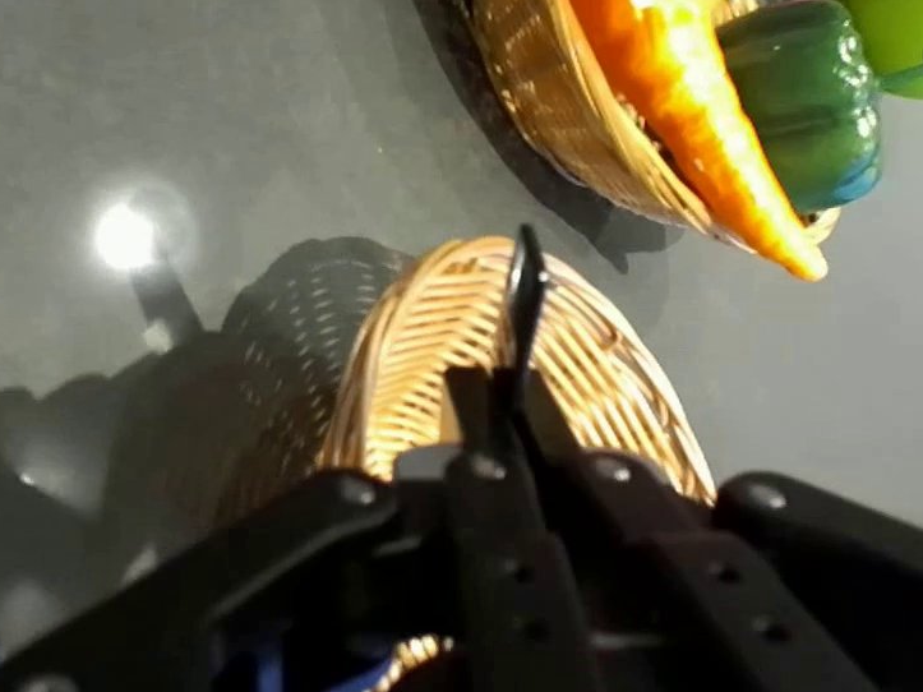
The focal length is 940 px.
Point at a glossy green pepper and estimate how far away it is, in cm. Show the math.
Pixel: (793, 49)
Endpoints: (770, 5), (861, 196)
Size in pixels = sqrt((861 - 770)^2 + (196 - 5)^2) = 212 px
Physical size ≈ 8.2 cm
Depth = focal length * physical size / size in pixels = 940 * 8.2 / 212 = 36.4 cm
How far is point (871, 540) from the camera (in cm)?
11.1
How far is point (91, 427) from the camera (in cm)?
21.7
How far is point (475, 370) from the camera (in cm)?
16.6
